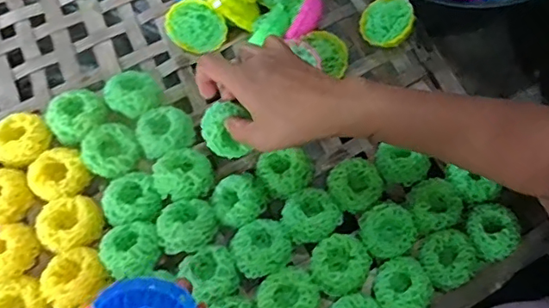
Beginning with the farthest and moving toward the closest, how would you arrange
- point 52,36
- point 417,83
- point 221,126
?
point 52,36, point 417,83, point 221,126

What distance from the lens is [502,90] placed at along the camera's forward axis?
31.25 inches

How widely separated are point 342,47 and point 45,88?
1.029ft

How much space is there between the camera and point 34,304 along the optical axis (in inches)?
20.99

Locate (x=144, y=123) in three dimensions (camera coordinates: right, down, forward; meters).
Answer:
(-0.122, -0.032, 0.577)

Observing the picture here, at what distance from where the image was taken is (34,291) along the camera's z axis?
537 mm

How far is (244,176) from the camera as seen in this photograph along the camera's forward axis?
54.0 centimetres

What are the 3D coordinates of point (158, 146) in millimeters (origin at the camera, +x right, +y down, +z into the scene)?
(-106, -9, 560)

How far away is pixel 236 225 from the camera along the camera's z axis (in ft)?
1.718

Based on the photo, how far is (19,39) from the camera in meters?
0.653

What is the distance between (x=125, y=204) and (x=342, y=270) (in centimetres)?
20.9

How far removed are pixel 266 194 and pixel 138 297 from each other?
0.161m

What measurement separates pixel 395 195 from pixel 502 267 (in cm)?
12.1

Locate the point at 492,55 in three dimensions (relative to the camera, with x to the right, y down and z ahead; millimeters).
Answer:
(340, -153, 795)

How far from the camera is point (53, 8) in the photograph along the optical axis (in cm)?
66.5

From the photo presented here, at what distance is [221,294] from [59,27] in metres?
0.361

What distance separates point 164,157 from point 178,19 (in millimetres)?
150

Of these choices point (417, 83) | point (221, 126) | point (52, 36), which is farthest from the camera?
point (52, 36)

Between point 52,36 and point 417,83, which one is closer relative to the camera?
point 417,83

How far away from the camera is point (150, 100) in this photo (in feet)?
1.912

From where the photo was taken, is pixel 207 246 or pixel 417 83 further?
pixel 417 83

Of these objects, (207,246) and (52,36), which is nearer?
(207,246)

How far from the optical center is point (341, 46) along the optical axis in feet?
1.861
